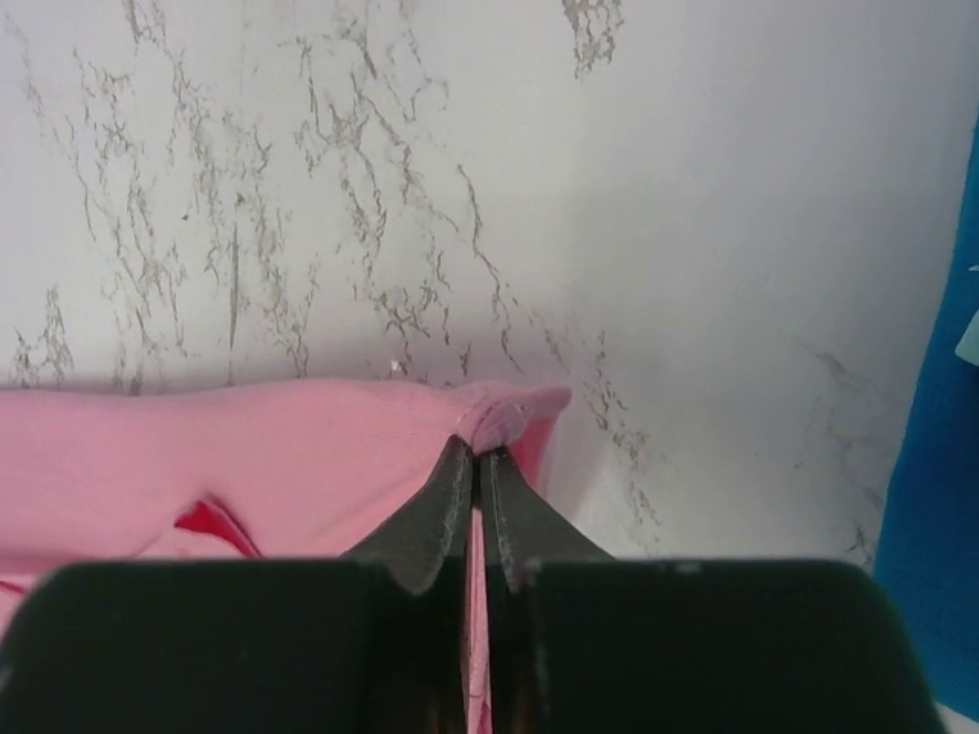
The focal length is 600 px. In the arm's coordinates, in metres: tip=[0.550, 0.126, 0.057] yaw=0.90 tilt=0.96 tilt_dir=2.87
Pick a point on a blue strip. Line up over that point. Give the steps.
Blue strip: pixel (932, 506)
Where the gripper would land: (534, 437)
Offset right in the picture ≈ 0.095 m
Offset up in the picture ≈ -0.007 m
Picture right, in the arm's axes = (cos(yaw), sin(yaw)) = (cos(0.90), sin(0.90)) = (0.622, 0.783)
Picture up, in the arm's axes = (-sin(yaw), cos(yaw)) = (-0.783, 0.622)
Move = offset right · picture right + offset up · picture up = 0.095 · (0.622, 0.783) + (-0.007) · (-0.783, 0.622) = (0.065, 0.070) m
New position = tip + move = (0.550, 0.126) + (0.065, 0.070) = (0.615, 0.196) m
Length of the move = √(0.065² + 0.070²) = 0.096 m
Lined up already (within 0.02 m)? 0.096 ≥ 0.02, so no
